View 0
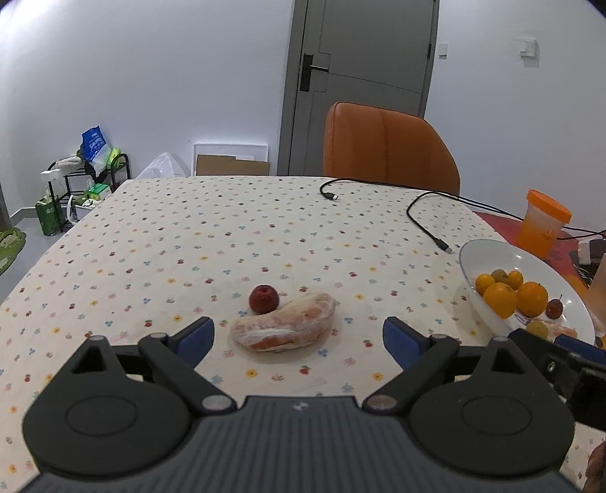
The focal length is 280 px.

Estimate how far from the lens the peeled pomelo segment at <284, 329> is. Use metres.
0.19 metres or so.

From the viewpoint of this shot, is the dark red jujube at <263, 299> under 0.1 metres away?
No.

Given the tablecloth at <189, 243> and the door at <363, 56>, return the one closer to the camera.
It looks like the tablecloth is nearer.

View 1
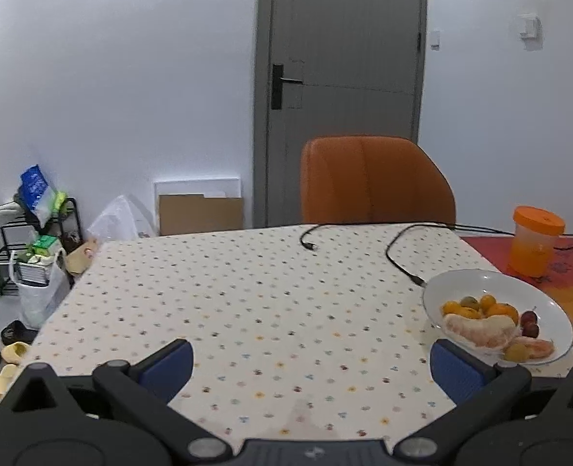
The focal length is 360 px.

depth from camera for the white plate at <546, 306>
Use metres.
I'd estimate 0.39 metres.

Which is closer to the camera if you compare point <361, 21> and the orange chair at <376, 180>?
Going with the orange chair at <376, 180>.

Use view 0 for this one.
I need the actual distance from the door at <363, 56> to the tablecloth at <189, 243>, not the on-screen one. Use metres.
1.58 metres

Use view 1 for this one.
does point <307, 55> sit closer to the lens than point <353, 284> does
No.

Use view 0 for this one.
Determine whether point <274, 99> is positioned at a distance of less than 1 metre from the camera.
No.

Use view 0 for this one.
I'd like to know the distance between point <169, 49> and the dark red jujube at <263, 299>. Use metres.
About 1.70 metres apart.

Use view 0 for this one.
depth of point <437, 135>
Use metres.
Its depth is about 0.71 metres.

